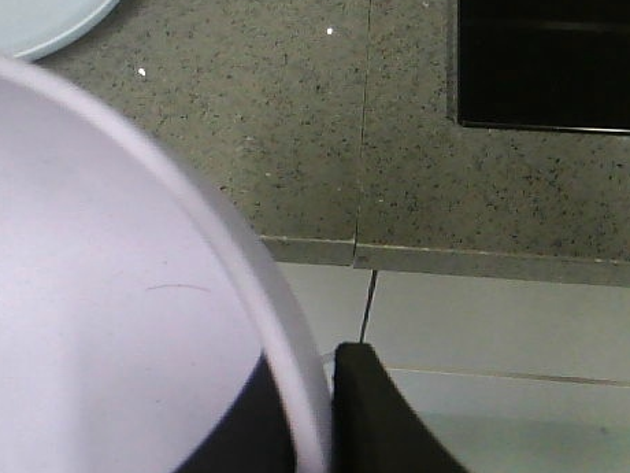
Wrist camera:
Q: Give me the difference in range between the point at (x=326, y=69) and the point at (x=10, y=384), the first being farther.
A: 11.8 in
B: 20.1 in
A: A
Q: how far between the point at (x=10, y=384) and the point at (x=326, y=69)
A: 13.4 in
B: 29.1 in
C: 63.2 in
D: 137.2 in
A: A
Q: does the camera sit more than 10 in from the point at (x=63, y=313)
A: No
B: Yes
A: A
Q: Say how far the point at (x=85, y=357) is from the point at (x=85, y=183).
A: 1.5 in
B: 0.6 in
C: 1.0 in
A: A
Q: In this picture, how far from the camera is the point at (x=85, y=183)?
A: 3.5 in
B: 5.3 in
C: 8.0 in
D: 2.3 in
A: B
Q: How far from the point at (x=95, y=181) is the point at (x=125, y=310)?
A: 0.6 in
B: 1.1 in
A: B
